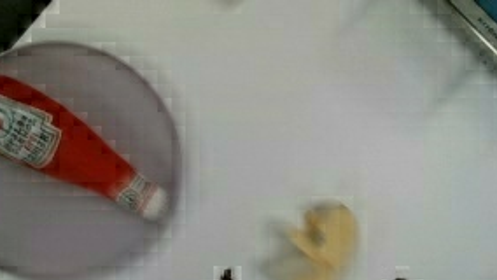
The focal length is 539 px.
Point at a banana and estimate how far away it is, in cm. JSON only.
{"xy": [317, 251], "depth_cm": 56.6}
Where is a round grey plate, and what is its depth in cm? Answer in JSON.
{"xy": [2, 237], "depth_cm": 55.9}
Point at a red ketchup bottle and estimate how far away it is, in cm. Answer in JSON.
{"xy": [58, 158], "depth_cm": 52.2}
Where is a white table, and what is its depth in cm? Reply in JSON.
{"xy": [396, 132], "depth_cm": 57.1}
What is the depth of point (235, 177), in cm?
56.3
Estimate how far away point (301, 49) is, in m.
0.574
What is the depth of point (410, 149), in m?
0.571
